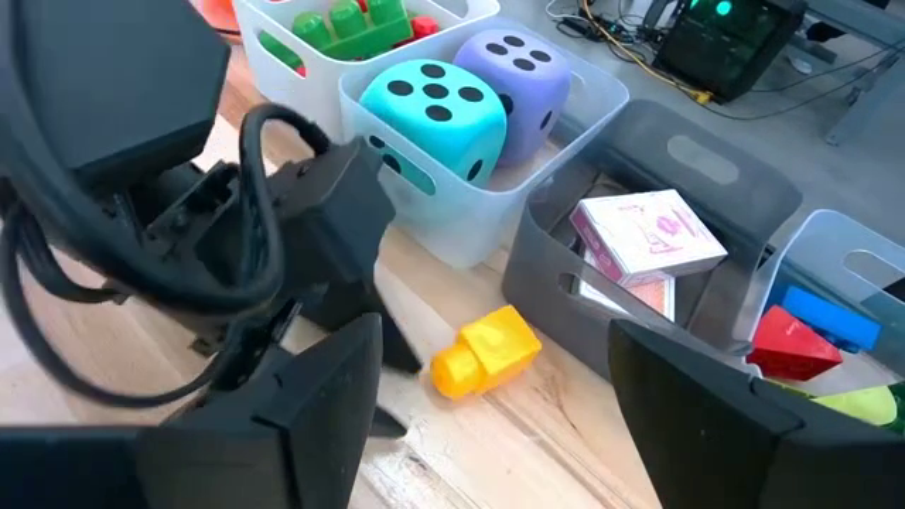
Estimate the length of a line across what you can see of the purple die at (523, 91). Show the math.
Actual size ≈ 9.6 cm
Edges: (496, 28), (544, 139)
Apparent size = √((544 − 496)² + (139 − 28)²) = 121 px
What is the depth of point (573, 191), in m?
0.368
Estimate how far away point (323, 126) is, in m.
0.356
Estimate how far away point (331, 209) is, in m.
0.158
